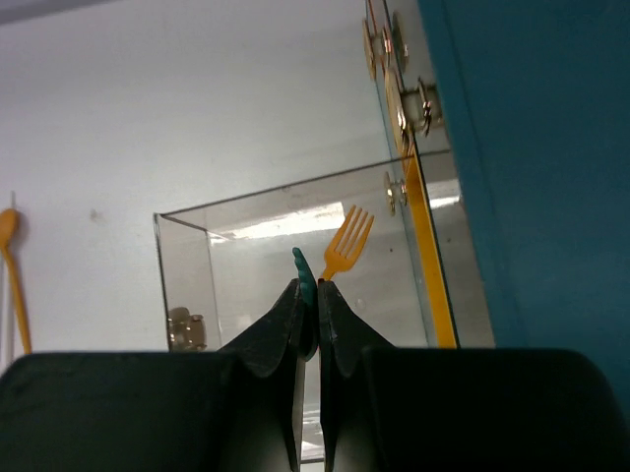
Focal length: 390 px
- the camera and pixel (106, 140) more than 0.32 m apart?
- Yes
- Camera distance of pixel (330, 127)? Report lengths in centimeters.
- ~38.6 cm
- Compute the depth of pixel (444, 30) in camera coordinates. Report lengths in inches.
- ~5.3 in
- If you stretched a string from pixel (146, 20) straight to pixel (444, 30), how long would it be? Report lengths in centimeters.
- ~42.4 cm
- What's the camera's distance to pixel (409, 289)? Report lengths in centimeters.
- ~35.0 cm
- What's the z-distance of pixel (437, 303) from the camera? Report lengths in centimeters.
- ~26.2 cm
